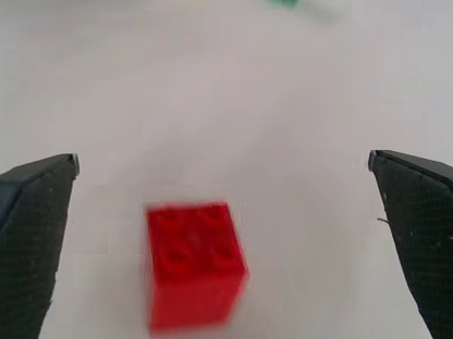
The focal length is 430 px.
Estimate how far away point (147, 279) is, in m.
0.17
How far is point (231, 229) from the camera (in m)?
0.15
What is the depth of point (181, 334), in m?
0.16
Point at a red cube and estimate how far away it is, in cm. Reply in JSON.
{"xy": [193, 261], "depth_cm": 14.0}
